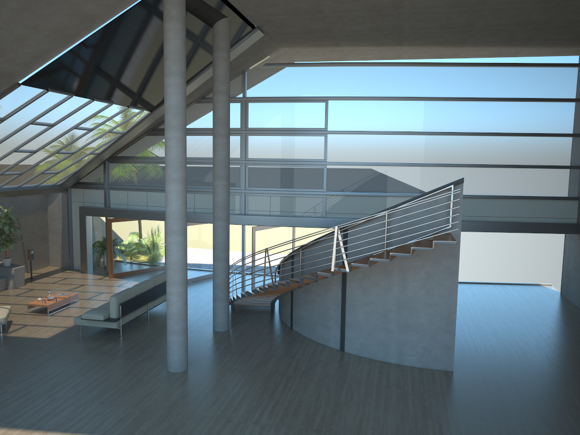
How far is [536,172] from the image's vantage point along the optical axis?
1437cm

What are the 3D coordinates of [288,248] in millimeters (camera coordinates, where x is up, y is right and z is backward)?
(-1004, -65, -16344)

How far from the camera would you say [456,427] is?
7.43m

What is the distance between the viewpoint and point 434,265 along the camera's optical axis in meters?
9.33

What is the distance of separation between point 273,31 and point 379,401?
9.01 m

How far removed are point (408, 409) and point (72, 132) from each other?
10307 mm

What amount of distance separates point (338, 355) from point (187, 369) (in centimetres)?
301

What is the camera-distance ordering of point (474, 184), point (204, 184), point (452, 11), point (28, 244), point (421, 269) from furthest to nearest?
1. point (28, 244)
2. point (204, 184)
3. point (474, 184)
4. point (452, 11)
5. point (421, 269)

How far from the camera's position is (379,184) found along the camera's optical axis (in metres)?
14.6

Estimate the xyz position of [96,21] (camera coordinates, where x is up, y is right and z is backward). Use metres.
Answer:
(3.36, -3.33, -8.62)

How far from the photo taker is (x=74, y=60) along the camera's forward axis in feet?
31.0

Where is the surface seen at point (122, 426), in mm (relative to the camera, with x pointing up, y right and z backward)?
(-3047, -2437, -7313)

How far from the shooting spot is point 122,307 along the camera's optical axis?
11.0 m

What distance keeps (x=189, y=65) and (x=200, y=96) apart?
2.79 meters

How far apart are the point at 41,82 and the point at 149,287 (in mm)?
5215

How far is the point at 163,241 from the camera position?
17850 millimetres

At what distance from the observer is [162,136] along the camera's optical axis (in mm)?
15775

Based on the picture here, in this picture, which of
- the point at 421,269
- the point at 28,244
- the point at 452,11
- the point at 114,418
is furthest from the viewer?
the point at 28,244

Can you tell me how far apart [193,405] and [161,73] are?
7704mm

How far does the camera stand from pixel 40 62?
902 cm

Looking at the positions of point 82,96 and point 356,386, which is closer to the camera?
point 356,386

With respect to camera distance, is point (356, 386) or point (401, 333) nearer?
point (356, 386)

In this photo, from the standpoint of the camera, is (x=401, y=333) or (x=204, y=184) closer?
(x=401, y=333)
